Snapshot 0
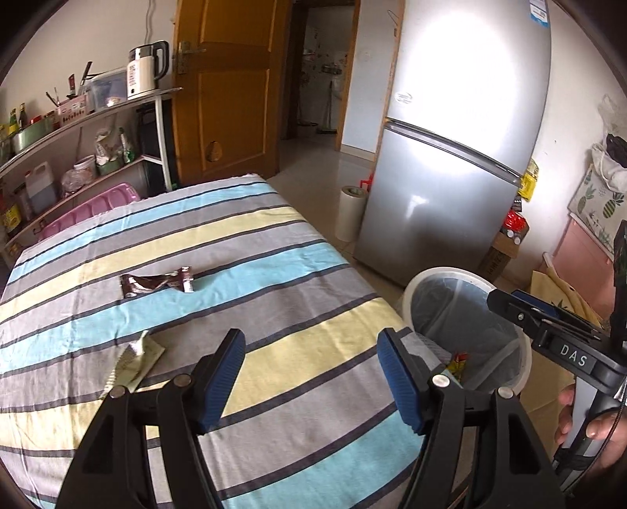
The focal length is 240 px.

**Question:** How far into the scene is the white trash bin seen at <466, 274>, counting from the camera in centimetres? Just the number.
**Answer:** 36

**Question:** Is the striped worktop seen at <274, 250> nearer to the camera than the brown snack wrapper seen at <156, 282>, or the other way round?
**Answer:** brown snack wrapper

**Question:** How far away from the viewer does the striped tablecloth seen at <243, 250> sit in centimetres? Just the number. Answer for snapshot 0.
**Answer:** 28

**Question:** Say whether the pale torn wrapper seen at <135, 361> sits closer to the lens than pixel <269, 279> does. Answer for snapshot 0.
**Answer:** Yes.

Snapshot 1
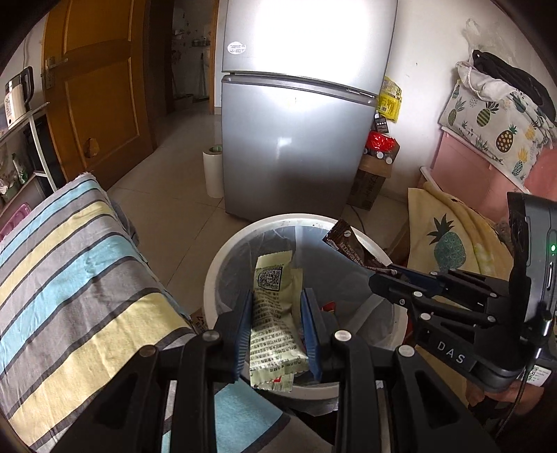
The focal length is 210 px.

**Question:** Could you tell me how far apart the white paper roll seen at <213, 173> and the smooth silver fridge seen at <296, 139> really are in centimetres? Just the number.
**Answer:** 49

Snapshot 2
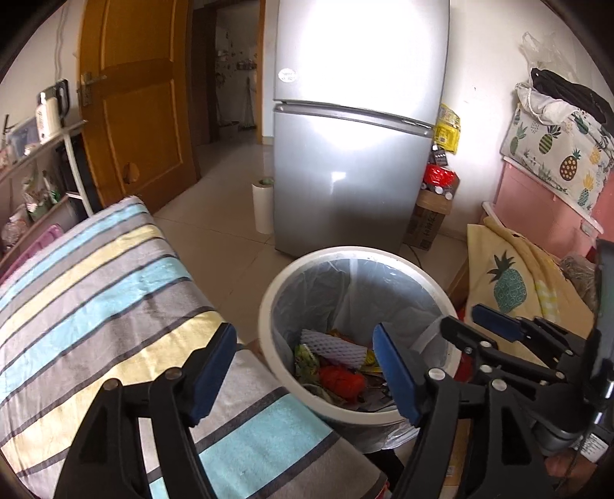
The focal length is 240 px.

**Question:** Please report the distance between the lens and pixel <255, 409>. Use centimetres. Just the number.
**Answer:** 14

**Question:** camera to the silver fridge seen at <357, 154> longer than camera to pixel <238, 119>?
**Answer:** No.

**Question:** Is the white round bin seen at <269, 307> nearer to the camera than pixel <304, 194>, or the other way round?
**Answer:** white round bin seen at <269, 307>

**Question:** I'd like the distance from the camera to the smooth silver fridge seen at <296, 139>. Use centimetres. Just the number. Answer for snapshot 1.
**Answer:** 61

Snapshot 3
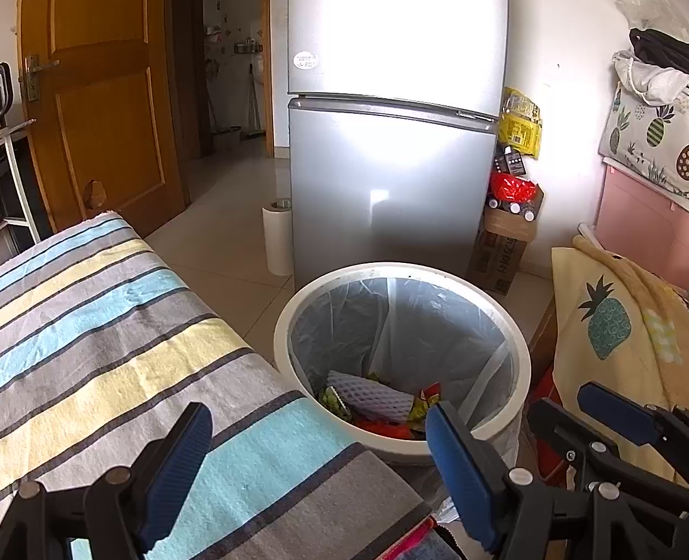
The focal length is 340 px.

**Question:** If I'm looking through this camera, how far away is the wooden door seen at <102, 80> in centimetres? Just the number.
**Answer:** 93

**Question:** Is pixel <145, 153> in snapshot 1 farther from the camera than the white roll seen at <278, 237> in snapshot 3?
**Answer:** Yes.

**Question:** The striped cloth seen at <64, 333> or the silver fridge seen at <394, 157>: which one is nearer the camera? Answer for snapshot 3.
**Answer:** striped cloth

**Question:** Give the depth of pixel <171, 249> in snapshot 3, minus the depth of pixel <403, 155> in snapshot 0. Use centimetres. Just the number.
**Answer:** 68

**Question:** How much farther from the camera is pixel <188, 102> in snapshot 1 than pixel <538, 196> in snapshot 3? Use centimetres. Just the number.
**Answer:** 151

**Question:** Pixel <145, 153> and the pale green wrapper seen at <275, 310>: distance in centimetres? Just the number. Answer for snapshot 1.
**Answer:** 170

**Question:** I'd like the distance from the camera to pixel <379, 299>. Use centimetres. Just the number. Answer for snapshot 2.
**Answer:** 36

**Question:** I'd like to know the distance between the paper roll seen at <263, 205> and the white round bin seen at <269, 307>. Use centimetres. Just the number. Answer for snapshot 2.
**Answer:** 84

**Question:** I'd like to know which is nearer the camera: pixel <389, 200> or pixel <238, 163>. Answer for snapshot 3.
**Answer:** pixel <389, 200>

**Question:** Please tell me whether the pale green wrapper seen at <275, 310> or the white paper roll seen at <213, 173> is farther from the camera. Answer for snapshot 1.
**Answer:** white paper roll

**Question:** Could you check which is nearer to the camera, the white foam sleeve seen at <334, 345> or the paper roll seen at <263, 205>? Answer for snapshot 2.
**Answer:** white foam sleeve

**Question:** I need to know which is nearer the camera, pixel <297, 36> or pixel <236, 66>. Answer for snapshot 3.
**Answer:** pixel <297, 36>

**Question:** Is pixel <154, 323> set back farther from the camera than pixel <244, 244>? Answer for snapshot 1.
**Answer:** No.

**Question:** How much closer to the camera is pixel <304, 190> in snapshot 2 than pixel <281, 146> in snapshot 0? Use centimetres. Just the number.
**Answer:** 166

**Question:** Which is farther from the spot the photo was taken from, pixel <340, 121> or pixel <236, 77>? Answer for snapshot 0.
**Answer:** pixel <340, 121>

